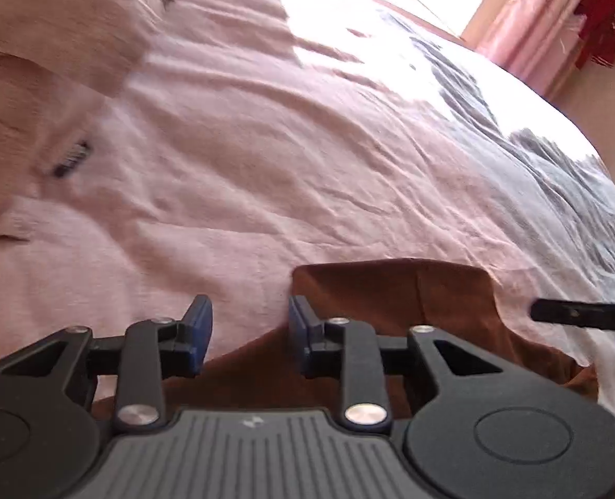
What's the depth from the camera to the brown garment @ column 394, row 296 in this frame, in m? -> Roughly 0.239 m.
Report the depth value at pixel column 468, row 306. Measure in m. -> Roughly 0.261 m.
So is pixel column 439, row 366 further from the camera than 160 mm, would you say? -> No.
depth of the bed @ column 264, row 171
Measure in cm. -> Roughly 28.1 cm.
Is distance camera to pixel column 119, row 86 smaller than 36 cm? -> Yes.
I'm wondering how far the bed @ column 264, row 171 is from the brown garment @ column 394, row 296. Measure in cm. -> Roughly 13.0 cm.
